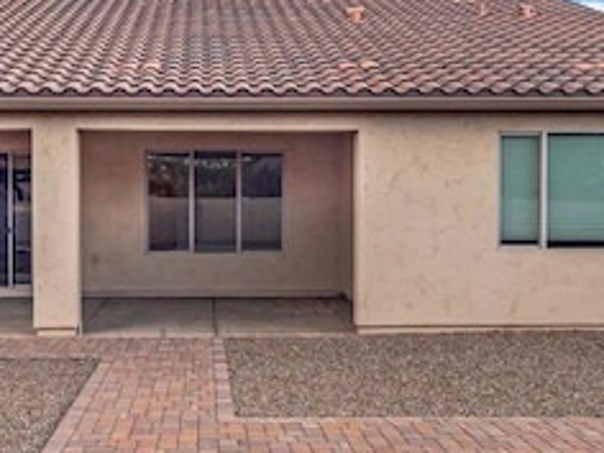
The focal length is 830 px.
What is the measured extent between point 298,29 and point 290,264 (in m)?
4.09

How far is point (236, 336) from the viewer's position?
10833 millimetres

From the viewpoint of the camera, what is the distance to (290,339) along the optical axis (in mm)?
10815

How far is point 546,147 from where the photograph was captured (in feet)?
36.8

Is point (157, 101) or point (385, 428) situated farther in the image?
point (157, 101)

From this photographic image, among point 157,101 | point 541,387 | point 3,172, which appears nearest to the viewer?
point 541,387

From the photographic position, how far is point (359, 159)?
10.9 metres

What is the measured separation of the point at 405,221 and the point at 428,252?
507 mm

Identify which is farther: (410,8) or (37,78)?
(410,8)

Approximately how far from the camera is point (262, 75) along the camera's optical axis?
1108 centimetres

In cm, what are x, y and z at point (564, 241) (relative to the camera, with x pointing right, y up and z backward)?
(343, -19, -1138)

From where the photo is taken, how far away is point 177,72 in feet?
36.3

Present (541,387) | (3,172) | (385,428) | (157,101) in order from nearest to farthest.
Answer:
(385,428), (541,387), (157,101), (3,172)

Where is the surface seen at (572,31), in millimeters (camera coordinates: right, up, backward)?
(4424, 3240, -14200)

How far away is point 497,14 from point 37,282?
10.1 meters

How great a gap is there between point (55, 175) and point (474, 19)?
8.56m

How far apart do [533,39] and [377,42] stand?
247cm

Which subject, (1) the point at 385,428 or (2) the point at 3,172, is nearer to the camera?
(1) the point at 385,428

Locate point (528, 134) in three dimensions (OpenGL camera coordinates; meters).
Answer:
(2.93, 1.22, -11.19)

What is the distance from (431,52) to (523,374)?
216 inches

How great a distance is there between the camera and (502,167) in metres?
11.2

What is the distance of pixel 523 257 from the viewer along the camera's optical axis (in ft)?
36.9

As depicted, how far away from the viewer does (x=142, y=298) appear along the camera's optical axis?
14.1 metres
